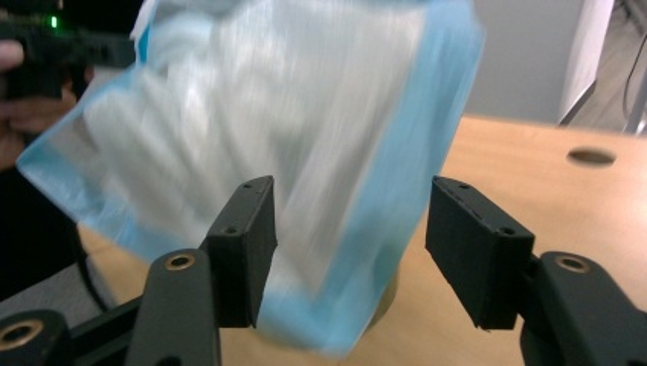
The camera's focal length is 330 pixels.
Query: Depth estimate for pixel <492, 54>, please. (in metres)
Result: ~1.668 metres.
Query: How far is pixel <534, 208> from me, looking through this camera, in metres?
Result: ~0.366 metres.
Query: How far is pixel <536, 209> from me, looking through this camera, in metres?
Result: ~0.364 metres.
